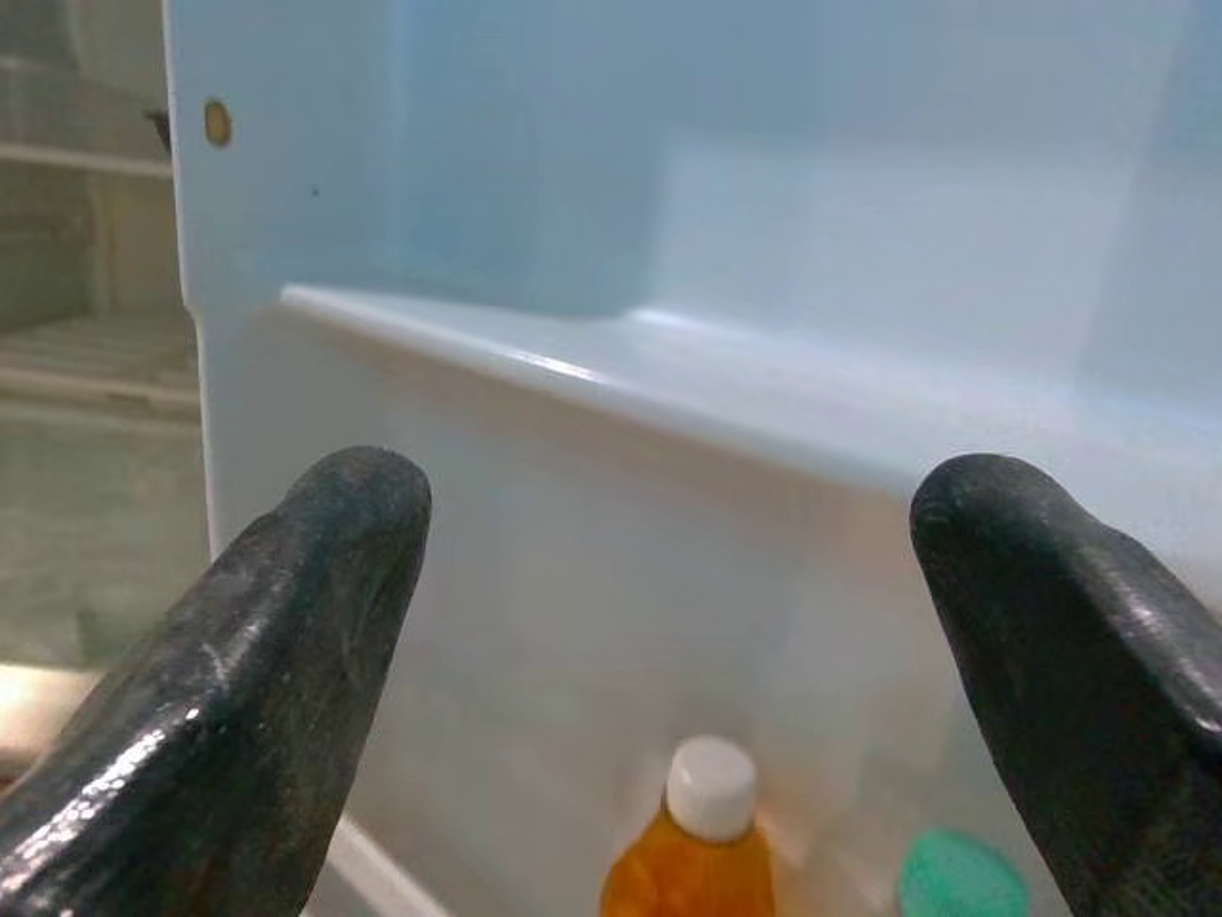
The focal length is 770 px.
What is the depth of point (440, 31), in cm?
27.2
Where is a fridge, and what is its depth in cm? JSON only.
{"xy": [676, 276], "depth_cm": 23.6}
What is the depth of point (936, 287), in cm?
18.8
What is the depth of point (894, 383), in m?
0.197
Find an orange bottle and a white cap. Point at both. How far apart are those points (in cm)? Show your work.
Orange bottle: at (697, 864), depth: about 24.6 cm
White cap: at (711, 784), depth: about 24.5 cm
Gap in the image plane: about 2.7 cm
Depth gap = 24.6 - 24.5 = 0.1 cm
Straight-line distance = sqrt(gap in the image plane^2 + depth gap^2) = sqrt(2.7^2 + 0.1^2) = 2.7 cm
